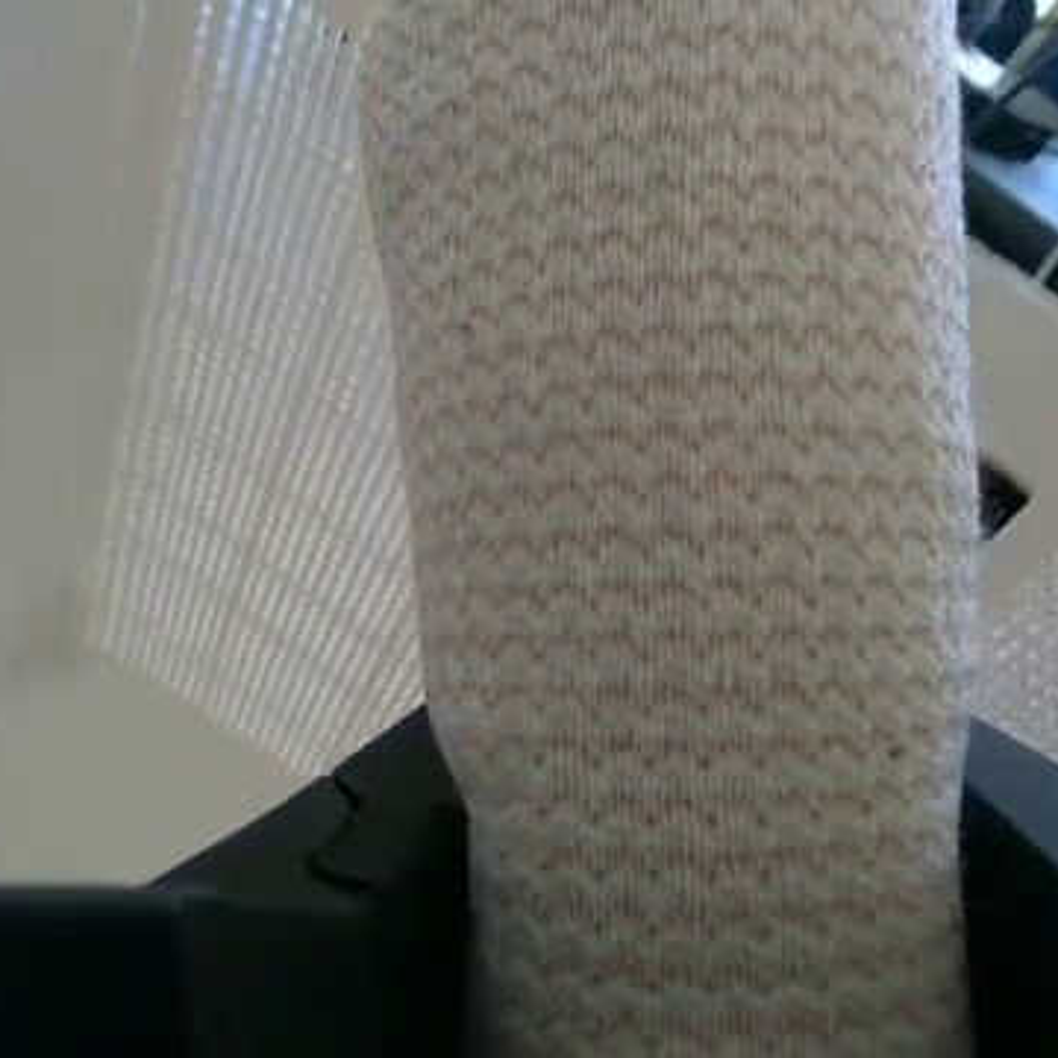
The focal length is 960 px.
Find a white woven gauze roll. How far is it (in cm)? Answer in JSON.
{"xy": [668, 201], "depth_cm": 6.5}
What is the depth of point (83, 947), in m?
0.04
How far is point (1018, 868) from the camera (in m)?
0.06
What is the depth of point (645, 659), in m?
0.07
